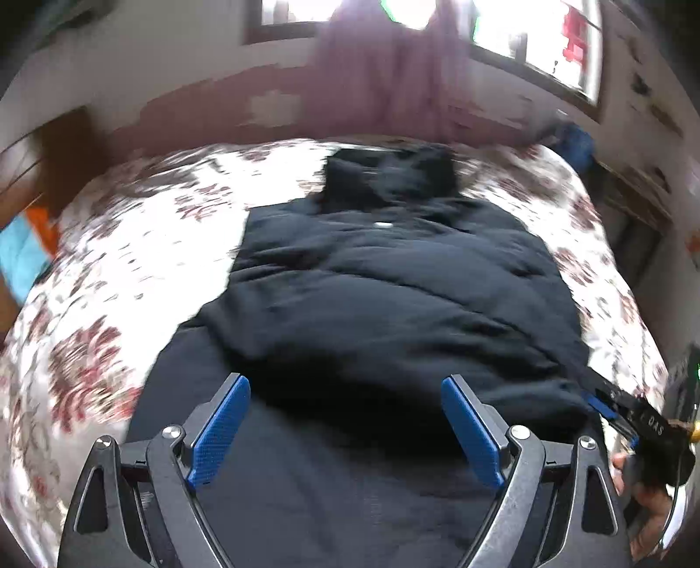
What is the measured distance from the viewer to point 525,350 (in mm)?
194

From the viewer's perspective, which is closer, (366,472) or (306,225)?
(366,472)

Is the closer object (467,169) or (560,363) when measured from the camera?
(560,363)

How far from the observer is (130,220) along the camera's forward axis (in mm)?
406

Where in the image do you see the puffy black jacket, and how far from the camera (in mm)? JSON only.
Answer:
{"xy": [393, 297], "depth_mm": 220}

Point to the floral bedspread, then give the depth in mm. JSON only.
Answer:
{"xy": [131, 262], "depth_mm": 323}

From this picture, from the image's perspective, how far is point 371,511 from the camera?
0.147 meters

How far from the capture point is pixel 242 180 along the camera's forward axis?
52.8 cm

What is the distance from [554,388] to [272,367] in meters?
0.246

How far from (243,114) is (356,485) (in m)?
1.209

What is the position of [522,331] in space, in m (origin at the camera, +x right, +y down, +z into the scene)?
(0.156, 0.025, 0.201)

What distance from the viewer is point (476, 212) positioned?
1.200ft

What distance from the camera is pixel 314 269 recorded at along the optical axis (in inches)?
11.11

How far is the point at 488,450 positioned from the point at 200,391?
238mm

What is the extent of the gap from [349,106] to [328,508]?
1106mm

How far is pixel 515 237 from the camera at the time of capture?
32.5cm

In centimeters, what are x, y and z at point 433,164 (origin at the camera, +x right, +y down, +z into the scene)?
(14.0, -22.3, 37.4)

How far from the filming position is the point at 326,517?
0.142 meters

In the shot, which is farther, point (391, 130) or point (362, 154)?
point (391, 130)
